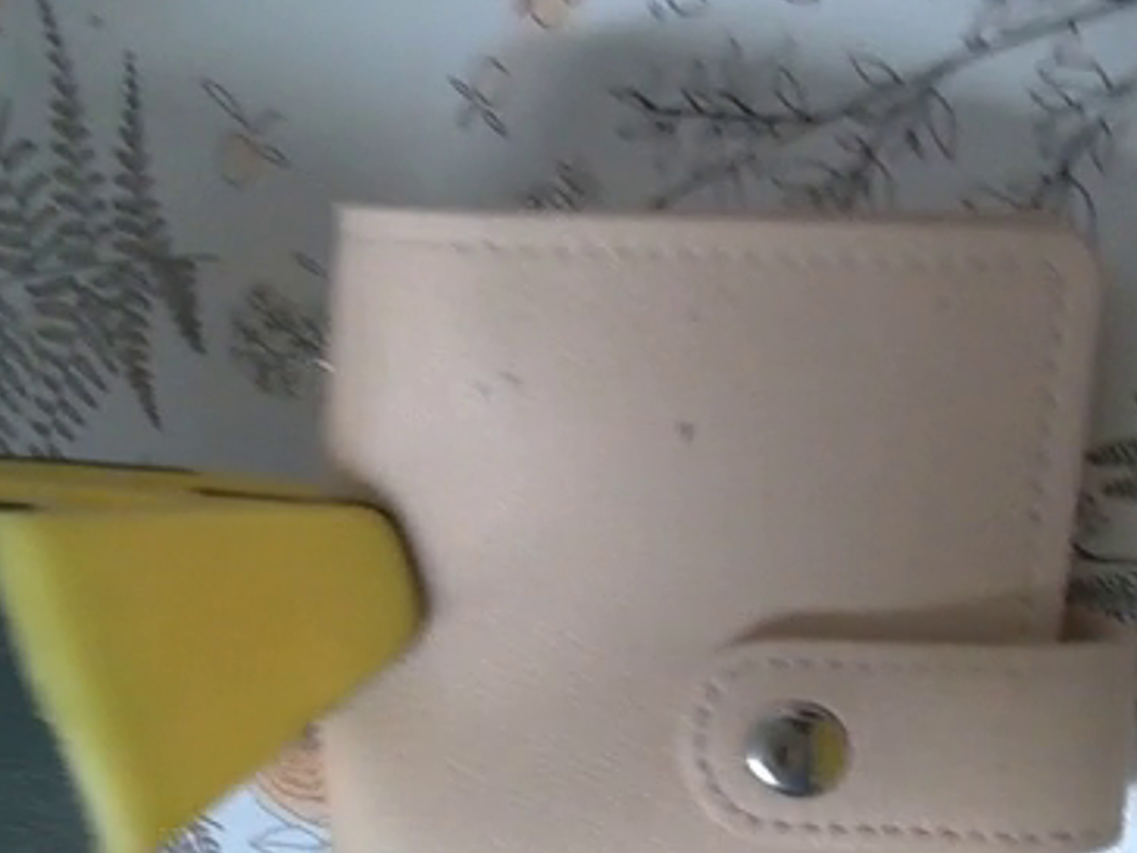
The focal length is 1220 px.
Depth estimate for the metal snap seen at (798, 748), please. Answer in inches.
About 4.8 inches.
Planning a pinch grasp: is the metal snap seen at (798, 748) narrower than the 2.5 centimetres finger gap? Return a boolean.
True
